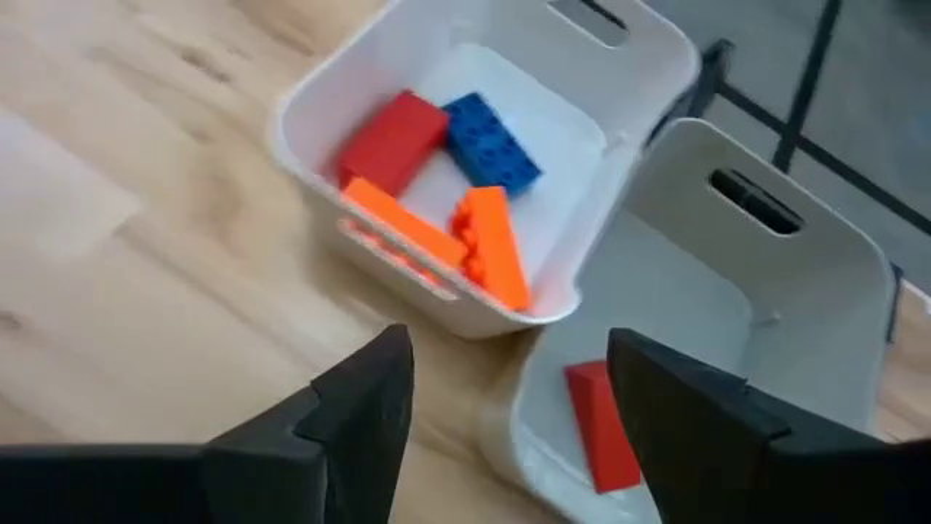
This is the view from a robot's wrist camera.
Prompt: If this photo were flipped upside down, would the blue brick at x=496, y=165 appear below the red block at x=613, y=459?
Response: Yes.

Prompt: If the red block at x=613, y=459 slid a bit rightward in the camera's view, would the room between it and the gripper become larger or smaller?
Response: Larger.

Prompt: If this image were split down the middle into two tiles, which tile would lack the red block at x=613, y=459, left or right?
Response: Left.

